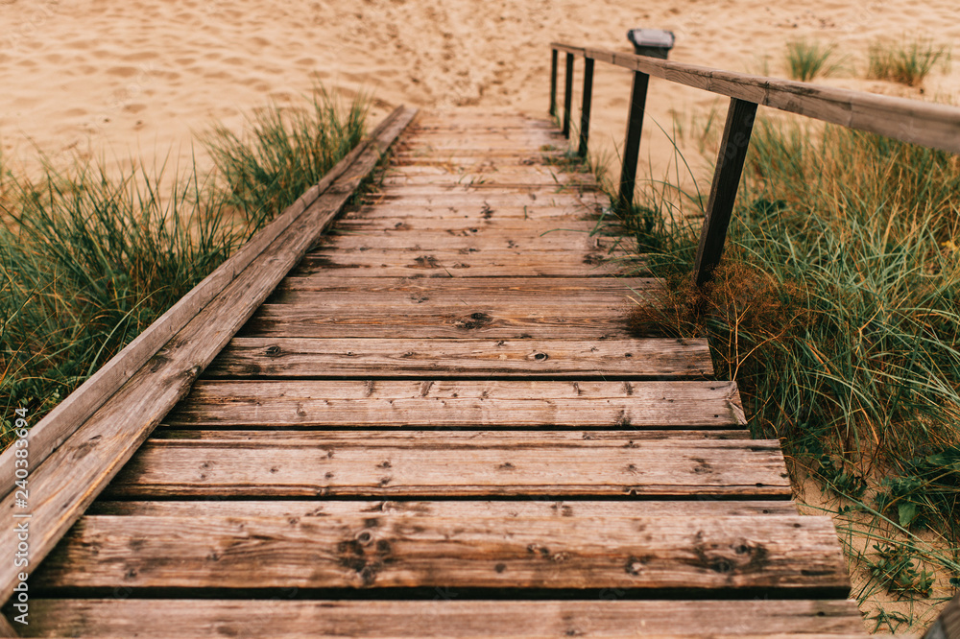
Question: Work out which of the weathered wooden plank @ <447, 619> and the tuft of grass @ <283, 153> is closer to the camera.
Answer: weathered wooden plank

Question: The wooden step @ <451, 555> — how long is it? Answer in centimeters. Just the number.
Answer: 110.7

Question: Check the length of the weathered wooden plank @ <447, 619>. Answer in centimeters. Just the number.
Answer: 109.4

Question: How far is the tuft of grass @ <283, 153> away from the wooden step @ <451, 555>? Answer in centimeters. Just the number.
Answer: 212.0

